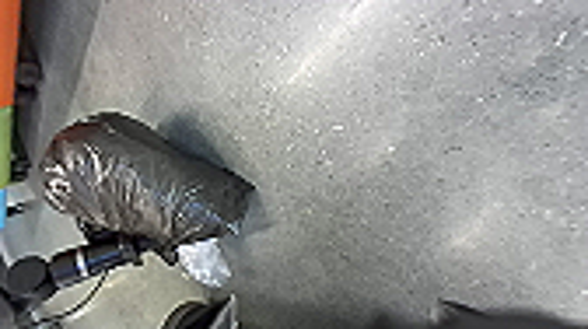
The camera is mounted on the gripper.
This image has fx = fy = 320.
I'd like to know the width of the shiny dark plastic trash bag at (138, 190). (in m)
approx. 0.148 m

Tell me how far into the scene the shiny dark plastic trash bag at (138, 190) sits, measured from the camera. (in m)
approx. 0.454 m

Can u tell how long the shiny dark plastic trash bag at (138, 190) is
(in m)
approx. 0.292 m

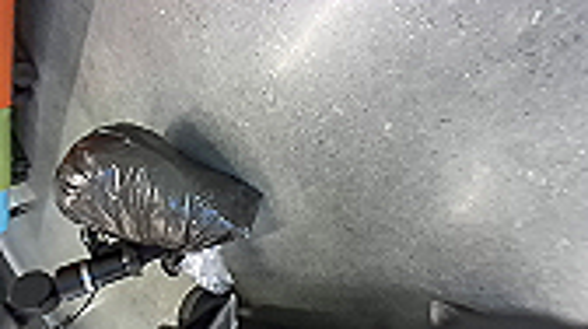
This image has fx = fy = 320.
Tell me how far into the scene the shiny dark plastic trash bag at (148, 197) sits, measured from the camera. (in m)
approx. 0.499 m

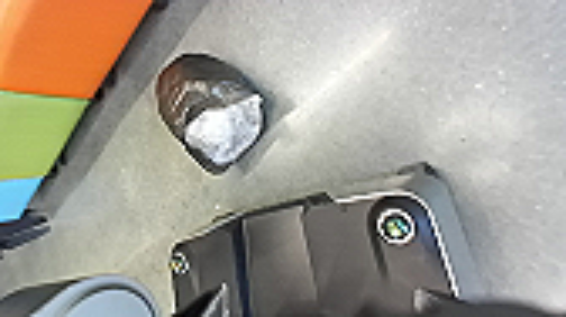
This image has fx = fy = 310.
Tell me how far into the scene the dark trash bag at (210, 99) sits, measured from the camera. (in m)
approx. 0.816 m

